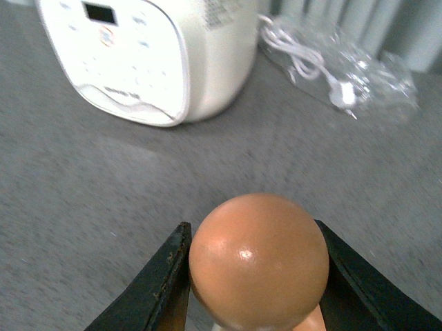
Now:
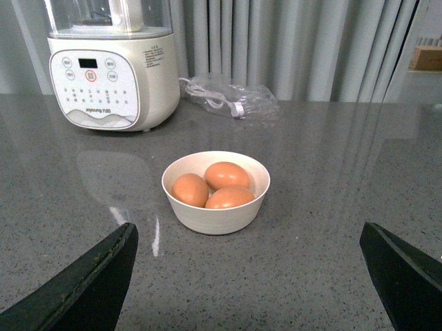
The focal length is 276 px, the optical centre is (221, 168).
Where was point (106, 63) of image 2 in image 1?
[132, 19]
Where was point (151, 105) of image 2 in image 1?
[208, 92]
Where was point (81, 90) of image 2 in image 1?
[94, 58]
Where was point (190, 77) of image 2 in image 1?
[272, 15]
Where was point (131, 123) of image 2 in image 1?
[174, 121]
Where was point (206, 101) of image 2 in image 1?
[292, 63]
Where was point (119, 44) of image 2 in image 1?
out of view
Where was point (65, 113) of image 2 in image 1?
[75, 85]
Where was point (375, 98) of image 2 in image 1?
out of view
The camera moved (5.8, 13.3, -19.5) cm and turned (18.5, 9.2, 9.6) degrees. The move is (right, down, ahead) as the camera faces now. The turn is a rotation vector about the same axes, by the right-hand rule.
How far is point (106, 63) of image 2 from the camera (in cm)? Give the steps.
Same point in image 1: (132, 19)
Lens distortion: small
Corrected for the turn = (132, 19) rotated by (-18.5, -9.2, -9.6) degrees = (76, 133)
Parallax in y = 133 - 63 = 70 px
Pixels from centre = 133 - 168 = -35 px
Depth = (focal length × move down - pixels from centre × move ahead) / parallax = (276 × 13.3 - (-35) × (-19.5)) / 70 = (3670.8 - 682.5) / 70 = 2988.3 / 70 = 42.7 cm
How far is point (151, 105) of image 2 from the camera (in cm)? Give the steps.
Same point in image 1: (208, 92)
Lens distortion: small
Corrected for the turn = (208, 92) rotated by (-18.5, -9.2, -9.6) degrees = (159, 189)
Parallax in y = 189 - 105 = 84 px
Pixels from centre = 189 - 168 = 21 px
Depth = (focal length × move down - pixels from centre × move ahead) / parallax = (276 × 13.3 - 21 × (-19.5)) / 84 = (3670.8 - (-409.5)) / 84 = 4080.3 / 84 = 48.6 cm
